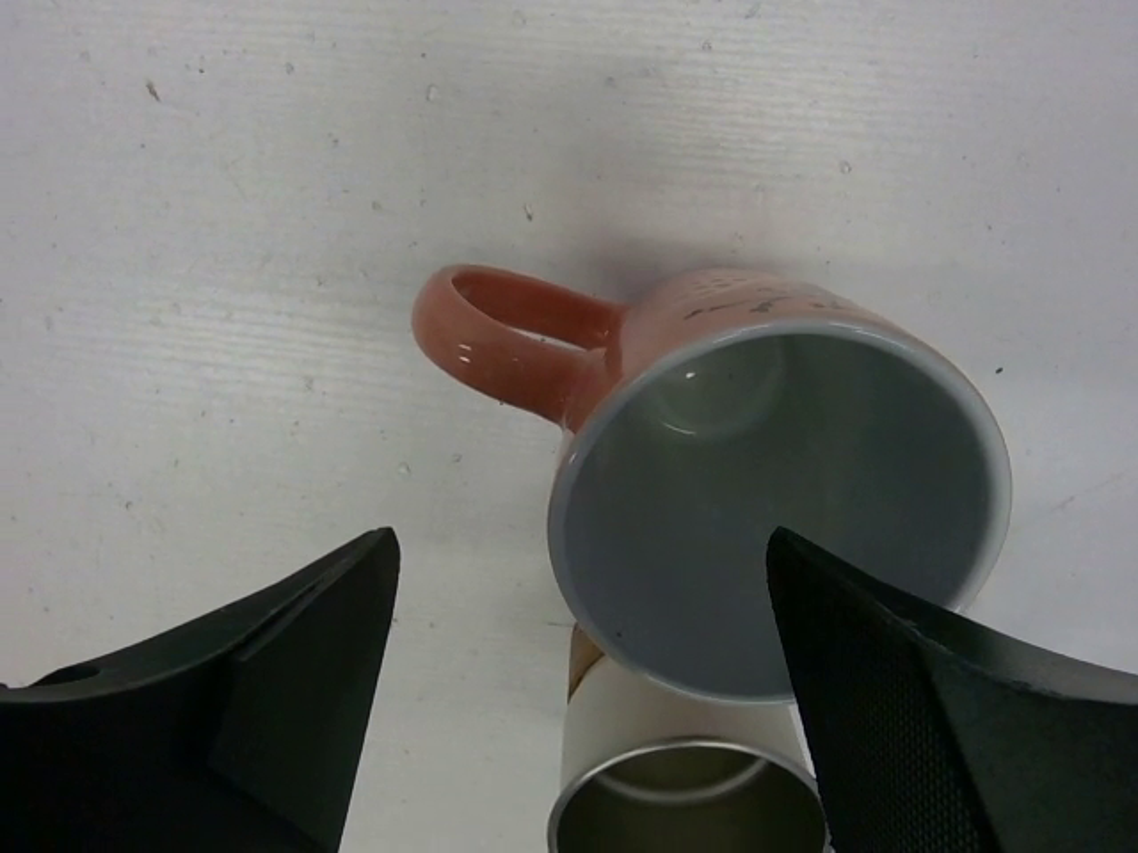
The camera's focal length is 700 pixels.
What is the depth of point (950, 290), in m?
0.21
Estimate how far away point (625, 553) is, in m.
0.15
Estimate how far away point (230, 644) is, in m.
0.09
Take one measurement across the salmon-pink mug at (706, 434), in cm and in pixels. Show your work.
True size ~ 6.6 cm
Edge pixels: (549, 524), (896, 327)
Size in the image = sqrt((896 - 549)**2 + (524 - 327)**2) = 399 px
